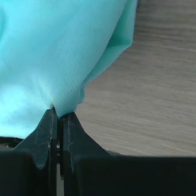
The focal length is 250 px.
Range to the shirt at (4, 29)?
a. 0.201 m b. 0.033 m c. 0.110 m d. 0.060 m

a. 0.201 m

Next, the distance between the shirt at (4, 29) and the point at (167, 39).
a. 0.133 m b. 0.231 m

a. 0.133 m

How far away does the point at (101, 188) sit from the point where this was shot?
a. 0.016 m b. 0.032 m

b. 0.032 m

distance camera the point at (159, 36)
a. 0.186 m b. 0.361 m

a. 0.186 m

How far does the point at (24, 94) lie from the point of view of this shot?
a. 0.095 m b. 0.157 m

b. 0.157 m

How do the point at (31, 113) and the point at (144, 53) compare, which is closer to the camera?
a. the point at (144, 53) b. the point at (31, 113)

b. the point at (31, 113)

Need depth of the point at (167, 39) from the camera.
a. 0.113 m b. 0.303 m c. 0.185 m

c. 0.185 m

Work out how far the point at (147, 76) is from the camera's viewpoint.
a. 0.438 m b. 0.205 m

b. 0.205 m

